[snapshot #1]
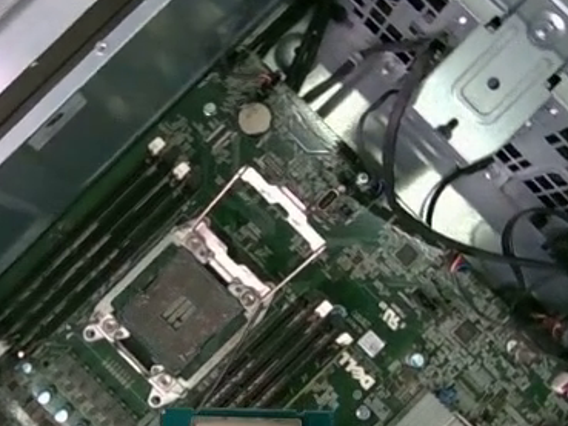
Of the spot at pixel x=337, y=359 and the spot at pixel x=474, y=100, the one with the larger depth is the spot at pixel x=337, y=359.
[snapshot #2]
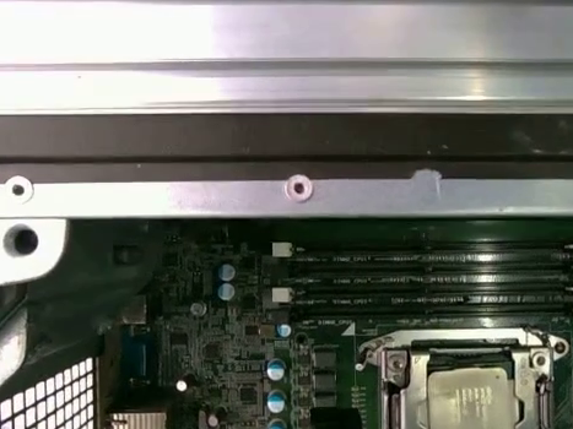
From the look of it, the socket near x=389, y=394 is 22.4 centimetres from the camera.
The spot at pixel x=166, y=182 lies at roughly 8.8 centimetres from the camera.
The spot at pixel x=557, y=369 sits 22.8 centimetres from the camera.
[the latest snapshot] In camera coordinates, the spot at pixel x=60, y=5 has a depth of 27.0 centimetres.
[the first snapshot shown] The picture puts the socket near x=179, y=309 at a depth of 35.6 centimetres.
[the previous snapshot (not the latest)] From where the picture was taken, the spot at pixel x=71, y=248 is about 35.2 centimetres away.
